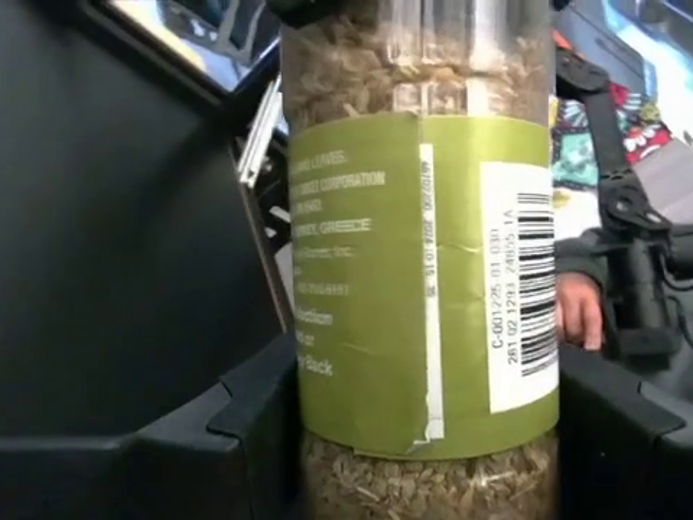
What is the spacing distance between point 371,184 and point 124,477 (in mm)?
44

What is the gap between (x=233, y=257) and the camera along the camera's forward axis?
1.451 ft

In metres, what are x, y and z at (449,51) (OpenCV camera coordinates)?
(0.014, -0.028, 0.062)

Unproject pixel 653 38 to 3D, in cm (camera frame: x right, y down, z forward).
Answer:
(232.1, -167.6, 340.1)

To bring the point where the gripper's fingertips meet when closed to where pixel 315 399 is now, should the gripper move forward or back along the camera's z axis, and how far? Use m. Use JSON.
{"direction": "back", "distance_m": 0.038}

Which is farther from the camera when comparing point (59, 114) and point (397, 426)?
point (59, 114)

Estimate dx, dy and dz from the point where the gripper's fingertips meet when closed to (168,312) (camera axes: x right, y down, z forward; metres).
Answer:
(-0.140, 0.017, 0.224)

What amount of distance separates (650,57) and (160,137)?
4.066 metres

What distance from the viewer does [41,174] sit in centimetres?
32.1

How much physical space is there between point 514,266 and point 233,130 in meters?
0.620

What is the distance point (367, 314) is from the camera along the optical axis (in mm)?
65

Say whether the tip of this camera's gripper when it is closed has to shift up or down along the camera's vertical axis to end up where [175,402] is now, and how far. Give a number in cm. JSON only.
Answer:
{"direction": "down", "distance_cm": 6.7}

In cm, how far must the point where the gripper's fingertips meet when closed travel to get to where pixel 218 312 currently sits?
29.2

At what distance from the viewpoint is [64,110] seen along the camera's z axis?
38.2 centimetres

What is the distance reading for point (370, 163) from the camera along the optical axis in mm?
65

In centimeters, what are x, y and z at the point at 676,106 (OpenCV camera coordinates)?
(233.7, -108.9, 317.4)

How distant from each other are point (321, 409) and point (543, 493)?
36 millimetres

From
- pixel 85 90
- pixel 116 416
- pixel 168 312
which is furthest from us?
pixel 85 90

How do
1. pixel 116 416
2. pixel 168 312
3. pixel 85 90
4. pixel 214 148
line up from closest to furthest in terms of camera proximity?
pixel 116 416, pixel 168 312, pixel 85 90, pixel 214 148

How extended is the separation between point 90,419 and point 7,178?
0.163 meters

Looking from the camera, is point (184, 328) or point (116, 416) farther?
point (184, 328)

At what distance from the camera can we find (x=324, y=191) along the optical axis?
0.069 m

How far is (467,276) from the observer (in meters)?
0.063

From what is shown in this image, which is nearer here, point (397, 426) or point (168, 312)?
point (397, 426)

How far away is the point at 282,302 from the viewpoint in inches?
18.08

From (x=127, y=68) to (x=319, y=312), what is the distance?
54.6 cm

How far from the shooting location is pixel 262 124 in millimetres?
591
